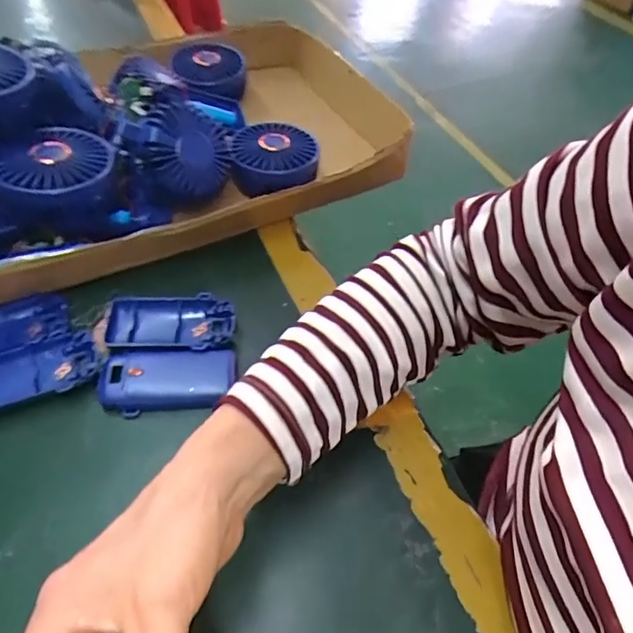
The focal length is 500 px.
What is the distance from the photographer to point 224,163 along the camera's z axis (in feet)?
1.506

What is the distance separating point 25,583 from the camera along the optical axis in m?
0.284

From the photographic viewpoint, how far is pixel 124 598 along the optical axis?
0.189m

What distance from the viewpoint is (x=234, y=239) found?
0.467m

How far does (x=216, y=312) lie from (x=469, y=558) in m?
0.244

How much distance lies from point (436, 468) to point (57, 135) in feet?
1.321

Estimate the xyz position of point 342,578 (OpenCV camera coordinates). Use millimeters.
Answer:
(16, 159, 304)

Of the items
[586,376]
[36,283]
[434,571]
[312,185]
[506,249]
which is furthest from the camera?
[312,185]

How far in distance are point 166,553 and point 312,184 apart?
0.329 metres

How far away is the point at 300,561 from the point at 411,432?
0.111 m

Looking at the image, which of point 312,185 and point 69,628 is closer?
point 69,628

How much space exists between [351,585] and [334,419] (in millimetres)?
111

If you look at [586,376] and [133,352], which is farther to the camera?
[133,352]

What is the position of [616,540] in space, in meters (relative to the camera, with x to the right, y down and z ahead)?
(0.118, 0.088, 0.196)

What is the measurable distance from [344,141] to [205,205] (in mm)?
238

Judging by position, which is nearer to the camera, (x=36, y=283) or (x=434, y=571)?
(x=434, y=571)

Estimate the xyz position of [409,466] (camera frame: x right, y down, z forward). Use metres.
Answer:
(0.062, 0.100, 0.334)

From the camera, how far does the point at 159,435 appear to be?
1.123 ft

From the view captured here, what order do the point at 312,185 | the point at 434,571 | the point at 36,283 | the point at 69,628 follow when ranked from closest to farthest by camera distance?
the point at 69,628 → the point at 434,571 → the point at 36,283 → the point at 312,185

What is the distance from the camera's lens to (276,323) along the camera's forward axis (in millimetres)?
410

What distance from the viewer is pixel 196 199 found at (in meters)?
0.458

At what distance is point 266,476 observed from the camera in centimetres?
24.7

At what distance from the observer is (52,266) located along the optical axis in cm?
38.2
